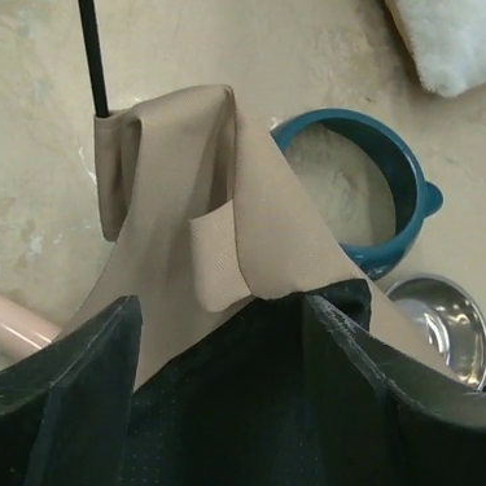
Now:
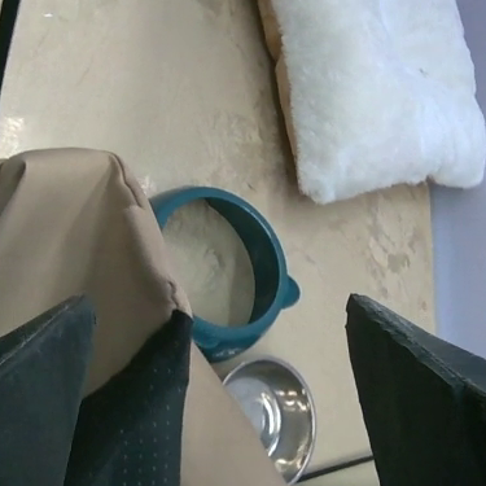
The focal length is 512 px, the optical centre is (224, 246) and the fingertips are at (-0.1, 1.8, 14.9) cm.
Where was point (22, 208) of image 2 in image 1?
[148, 164]
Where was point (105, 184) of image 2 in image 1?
[222, 117]
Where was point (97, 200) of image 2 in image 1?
[217, 136]
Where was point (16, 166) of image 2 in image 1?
[133, 122]
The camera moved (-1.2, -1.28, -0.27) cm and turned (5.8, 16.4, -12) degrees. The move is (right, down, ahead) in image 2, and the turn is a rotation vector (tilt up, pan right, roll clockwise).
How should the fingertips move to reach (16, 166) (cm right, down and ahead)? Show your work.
Match in image 1: (133, 122)
Lens distortion: small
Without the rotation = (133, 122) rotated by (-5.8, -16.4, 12) degrees = (0, 134)
Parallax in y = 134 − 166 = -32 px
Pixels from centre = 134 − 246 = -112 px
Depth = (focal length × move down − pixels from centre × move ahead) / parallax = (512 × (-1.28) − (-112) × (-0.27)) / (-32) = (-655.36 − 30.24) / (-32) = -685.6 / (-32) = 21.4 cm
Right of the camera = (x − centre x) × depth / focal length = (16 − 224) × 21.4 / 512 = -8.7 cm
Down from the camera = (y − centre y) × depth / focal length = (166 − 246) × 21.4 / 512 = -3.3 cm
Offset = (right, down, depth) − fingertips = (-8.7, -3.3, 21.4) − (-0.1, 1.8, 14.9) = (-8.6, -5.1, 6.5) cm
Between the fingers? no
